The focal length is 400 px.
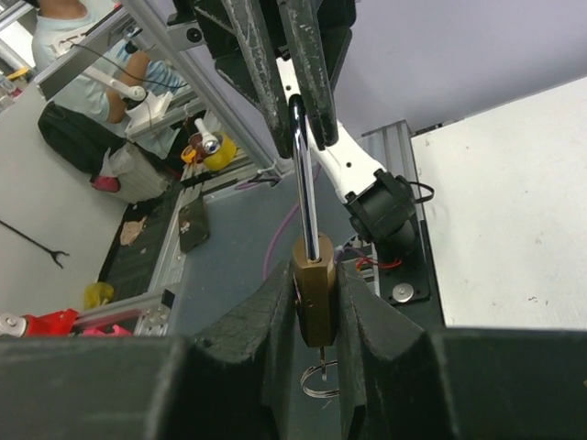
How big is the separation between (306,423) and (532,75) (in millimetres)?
680

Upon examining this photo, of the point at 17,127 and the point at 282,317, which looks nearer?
the point at 282,317

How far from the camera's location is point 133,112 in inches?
54.21

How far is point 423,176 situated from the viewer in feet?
2.193

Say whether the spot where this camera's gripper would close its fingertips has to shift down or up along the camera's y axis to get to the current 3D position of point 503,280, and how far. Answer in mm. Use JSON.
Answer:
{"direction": "down", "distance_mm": 61}

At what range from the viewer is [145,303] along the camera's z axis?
809 mm

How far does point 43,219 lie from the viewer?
2345 mm

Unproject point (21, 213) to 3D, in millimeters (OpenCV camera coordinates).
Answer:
(-1463, -37, 2247)

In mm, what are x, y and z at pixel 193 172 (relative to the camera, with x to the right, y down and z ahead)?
(-262, -125, 1072)

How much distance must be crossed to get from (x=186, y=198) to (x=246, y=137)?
0.303 m

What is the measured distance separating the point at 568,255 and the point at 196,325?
0.597 m

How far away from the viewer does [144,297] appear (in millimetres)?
822

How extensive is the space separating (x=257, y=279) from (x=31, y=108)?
7.918 ft

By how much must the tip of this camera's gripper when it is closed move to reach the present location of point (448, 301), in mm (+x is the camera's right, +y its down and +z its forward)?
(199, 91, 369)

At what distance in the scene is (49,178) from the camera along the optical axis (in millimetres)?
2438

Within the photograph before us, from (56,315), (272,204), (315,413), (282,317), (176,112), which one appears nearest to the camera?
(282,317)

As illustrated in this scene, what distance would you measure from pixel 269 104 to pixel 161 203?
2785 mm

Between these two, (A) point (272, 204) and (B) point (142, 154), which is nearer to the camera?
(A) point (272, 204)

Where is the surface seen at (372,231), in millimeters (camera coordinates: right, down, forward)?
(101, 14, 500)

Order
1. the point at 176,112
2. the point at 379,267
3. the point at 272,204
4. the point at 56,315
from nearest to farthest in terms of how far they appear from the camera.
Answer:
1. the point at 379,267
2. the point at 272,204
3. the point at 56,315
4. the point at 176,112

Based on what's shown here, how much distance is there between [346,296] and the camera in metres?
0.109

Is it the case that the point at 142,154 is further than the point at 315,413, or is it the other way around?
the point at 142,154

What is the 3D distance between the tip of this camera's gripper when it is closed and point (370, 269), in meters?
0.474

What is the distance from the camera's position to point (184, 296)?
2.615ft

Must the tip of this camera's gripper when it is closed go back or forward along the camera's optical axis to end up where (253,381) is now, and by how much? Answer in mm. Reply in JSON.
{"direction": "back", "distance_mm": 79}

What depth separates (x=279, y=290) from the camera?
0.111 meters

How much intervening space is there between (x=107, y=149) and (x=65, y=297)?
0.912 m
